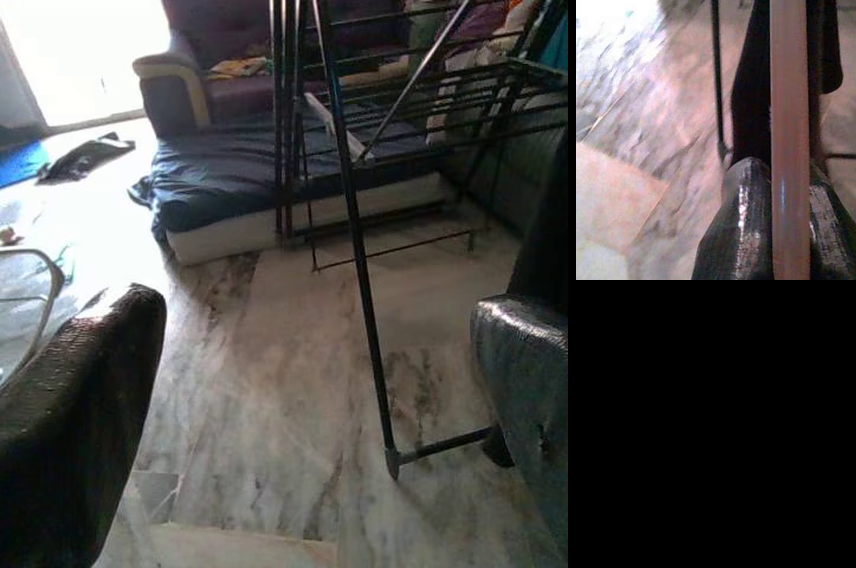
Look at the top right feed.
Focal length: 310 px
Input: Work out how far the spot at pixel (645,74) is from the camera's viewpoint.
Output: Close to 105.0 centimetres.
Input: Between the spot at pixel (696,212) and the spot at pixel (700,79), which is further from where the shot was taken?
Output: That's the spot at pixel (700,79).
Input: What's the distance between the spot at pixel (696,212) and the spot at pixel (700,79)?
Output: About 44.0 centimetres, straight-line.
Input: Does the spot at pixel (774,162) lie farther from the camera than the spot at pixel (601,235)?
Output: Nope.
